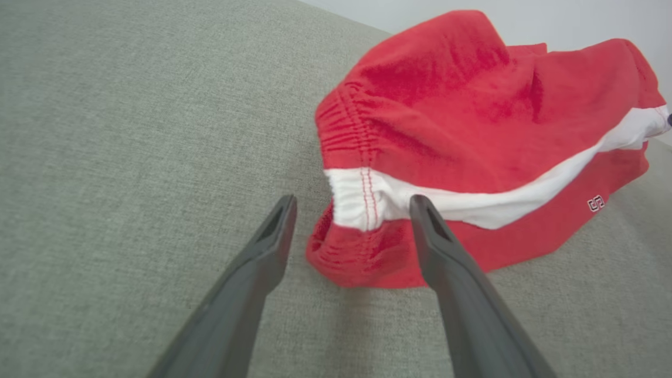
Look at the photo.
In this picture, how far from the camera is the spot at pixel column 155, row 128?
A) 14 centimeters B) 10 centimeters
A
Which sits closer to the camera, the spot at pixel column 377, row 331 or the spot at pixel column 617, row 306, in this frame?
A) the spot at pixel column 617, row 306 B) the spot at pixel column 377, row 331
B
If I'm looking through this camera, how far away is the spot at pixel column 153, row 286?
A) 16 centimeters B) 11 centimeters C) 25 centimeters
B
